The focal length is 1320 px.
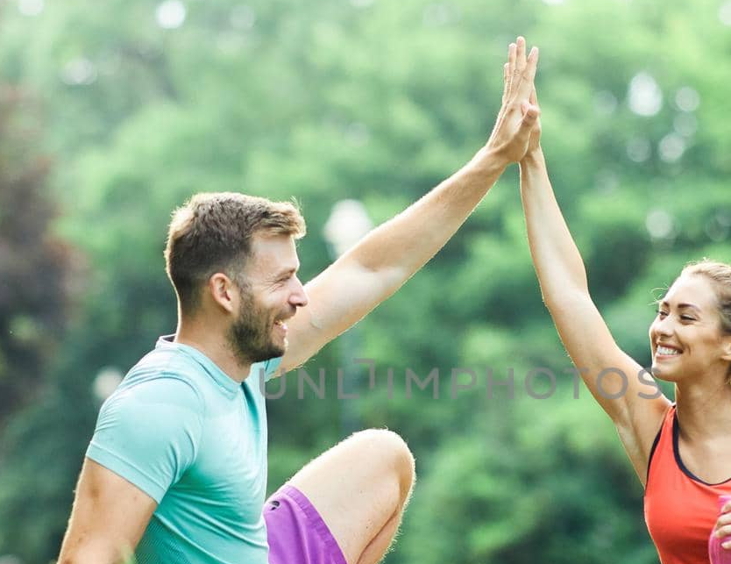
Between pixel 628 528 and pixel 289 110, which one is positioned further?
pixel 289 110

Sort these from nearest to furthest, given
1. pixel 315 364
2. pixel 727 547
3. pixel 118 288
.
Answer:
pixel 727 547
pixel 315 364
pixel 118 288

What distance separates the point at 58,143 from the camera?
3601cm

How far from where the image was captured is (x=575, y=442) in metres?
21.1

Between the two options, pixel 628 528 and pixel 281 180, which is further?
pixel 281 180

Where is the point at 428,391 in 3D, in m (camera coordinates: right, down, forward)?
(1.20, 2.10, 25.31)

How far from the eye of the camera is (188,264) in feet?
15.1

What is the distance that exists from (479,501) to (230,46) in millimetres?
16091

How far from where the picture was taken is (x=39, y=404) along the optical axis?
3088cm

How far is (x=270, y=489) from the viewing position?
2865 centimetres

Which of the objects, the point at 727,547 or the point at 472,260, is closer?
the point at 727,547

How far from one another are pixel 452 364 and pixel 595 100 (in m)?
6.00

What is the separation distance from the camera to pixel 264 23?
1350 inches

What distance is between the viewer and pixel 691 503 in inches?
183

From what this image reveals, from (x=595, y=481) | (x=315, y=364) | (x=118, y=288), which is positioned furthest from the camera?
(x=118, y=288)

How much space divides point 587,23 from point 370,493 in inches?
873

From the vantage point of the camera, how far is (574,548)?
21530mm

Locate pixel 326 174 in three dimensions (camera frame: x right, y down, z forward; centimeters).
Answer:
(-78, -218, 2724)

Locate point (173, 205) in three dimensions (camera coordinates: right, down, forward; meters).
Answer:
(-4.28, -1.68, 30.11)

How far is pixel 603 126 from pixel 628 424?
828 inches

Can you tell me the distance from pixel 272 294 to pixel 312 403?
23.4m

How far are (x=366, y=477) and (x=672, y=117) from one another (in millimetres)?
22202

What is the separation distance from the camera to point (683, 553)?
15.2 feet
